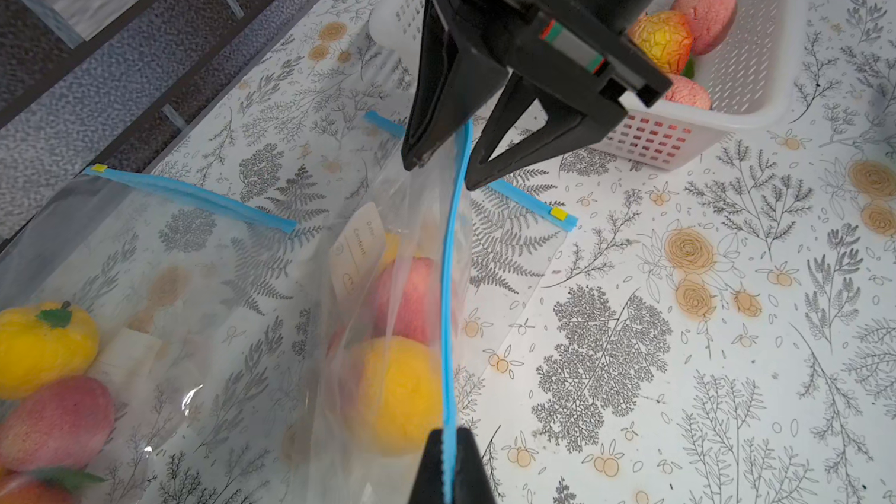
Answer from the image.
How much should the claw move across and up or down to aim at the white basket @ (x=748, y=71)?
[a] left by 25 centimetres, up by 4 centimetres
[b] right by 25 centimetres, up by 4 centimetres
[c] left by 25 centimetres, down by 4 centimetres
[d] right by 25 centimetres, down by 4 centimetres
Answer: b
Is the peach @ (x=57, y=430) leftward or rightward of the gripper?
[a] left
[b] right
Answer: a
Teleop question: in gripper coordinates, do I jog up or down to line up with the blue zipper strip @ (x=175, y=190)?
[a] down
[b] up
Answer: a
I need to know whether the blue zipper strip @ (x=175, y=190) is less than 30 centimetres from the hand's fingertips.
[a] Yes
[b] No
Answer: b
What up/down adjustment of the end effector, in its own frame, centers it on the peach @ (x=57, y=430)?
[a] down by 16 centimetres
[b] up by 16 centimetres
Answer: a
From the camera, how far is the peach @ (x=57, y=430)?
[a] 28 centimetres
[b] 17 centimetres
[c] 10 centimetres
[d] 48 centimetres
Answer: a
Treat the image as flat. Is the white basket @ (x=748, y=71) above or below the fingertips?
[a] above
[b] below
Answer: a
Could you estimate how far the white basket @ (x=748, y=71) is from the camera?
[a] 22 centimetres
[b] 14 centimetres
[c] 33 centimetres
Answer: c
